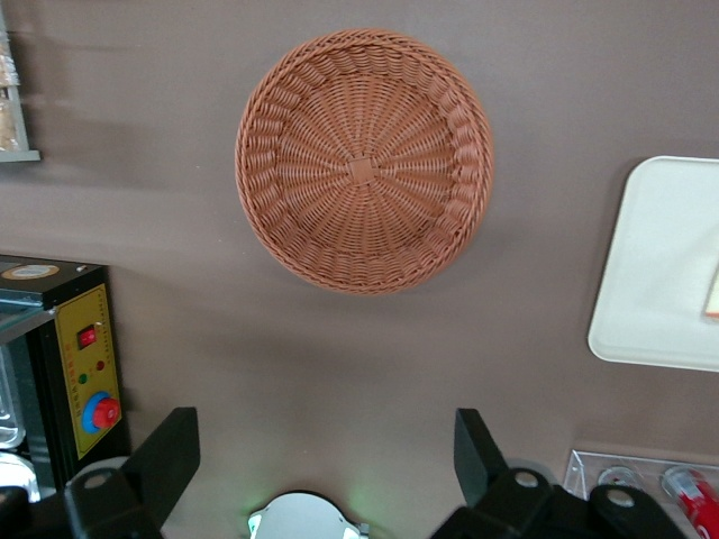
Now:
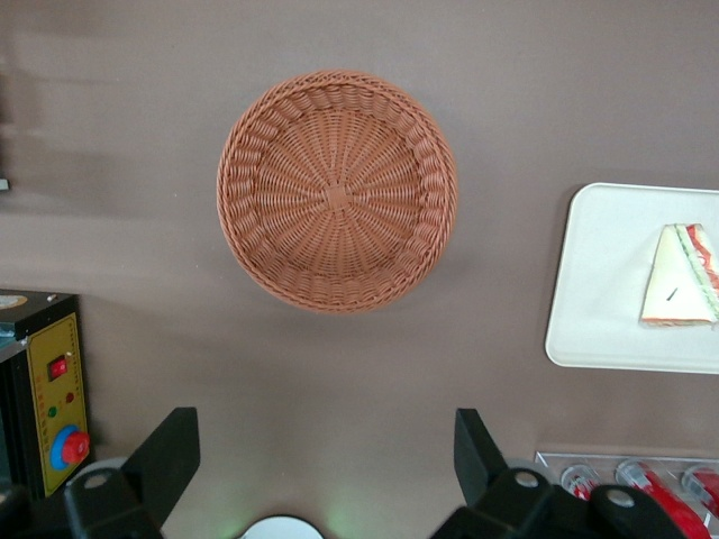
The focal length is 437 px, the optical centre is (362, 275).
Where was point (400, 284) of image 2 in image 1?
[427, 266]
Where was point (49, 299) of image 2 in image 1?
[79, 269]
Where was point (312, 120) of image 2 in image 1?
[337, 86]
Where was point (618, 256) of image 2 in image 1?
[681, 241]
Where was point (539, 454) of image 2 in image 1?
[575, 452]
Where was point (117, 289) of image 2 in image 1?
[143, 261]
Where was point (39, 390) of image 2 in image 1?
[69, 357]
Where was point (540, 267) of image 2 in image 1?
[587, 251]
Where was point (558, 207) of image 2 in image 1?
[613, 183]
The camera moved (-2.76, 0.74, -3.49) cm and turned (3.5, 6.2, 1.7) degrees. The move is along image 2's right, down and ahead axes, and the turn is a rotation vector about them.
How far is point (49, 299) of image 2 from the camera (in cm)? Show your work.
In image 1: (79, 269)
Lens distortion: small
Corrected for the turn = (79, 269) rotated by (-3.5, -6.2, -1.7) degrees = (6, 306)
Shift in x = 6 - 49 = -43 px
Pixels from centre = 6 - 362 = -356 px
Depth = (focal length · move right - pixels from centre · move ahead) / shift = (437 · (-2.76) - (-356) · (-3.49)) / (-43) = (-1206.12 - 1242.44) / (-43) = -2448.56 / (-43) = 56.9 cm
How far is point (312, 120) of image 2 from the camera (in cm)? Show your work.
In image 1: (337, 86)
Lens distortion: small
Corrected for the turn = (337, 86) rotated by (-3.5, -6.2, -1.7) degrees = (285, 116)
Shift in x = 285 - 312 = -27 px
Pixels from centre = 285 - 362 = -77 px
Depth = (focal length · move right - pixels from centre · move ahead) / shift = (437 · (-2.76) - (-77) · (-3.49)) / (-27) = (-1206.12 - 268.73) / (-27) = -1474.85 / (-27) = 54.6 cm
